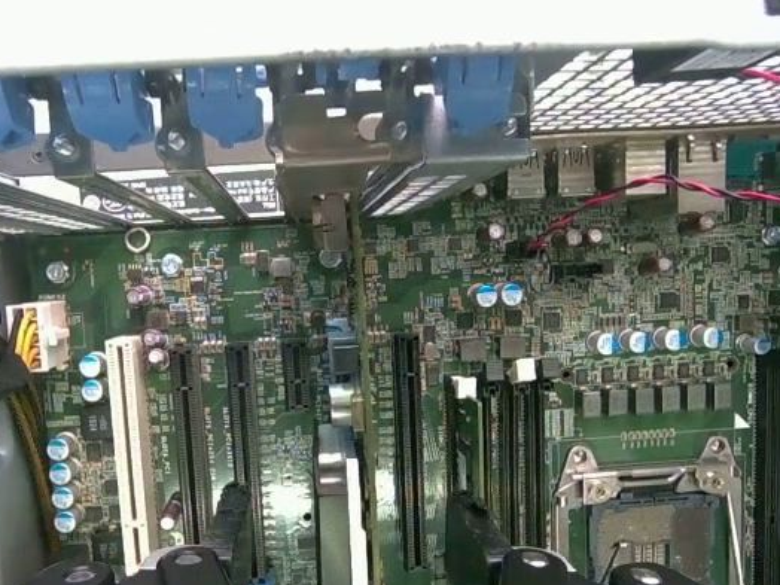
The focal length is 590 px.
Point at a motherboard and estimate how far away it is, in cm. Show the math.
Position in the image: (572, 381)
Opposite edges: (54, 482), (762, 365)
Apparent size = sqrt((762 - 54)**2 + (482 - 365)**2) = 718 px
Actual size ~ 27.4 cm
Depth = focal length * actual size / apparent size = 590 * 27.4 / 718 = 22.5 cm
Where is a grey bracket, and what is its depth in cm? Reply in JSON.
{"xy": [179, 143], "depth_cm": 10.6}
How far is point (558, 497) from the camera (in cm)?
22.7
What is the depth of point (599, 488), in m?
0.23
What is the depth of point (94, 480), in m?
0.22
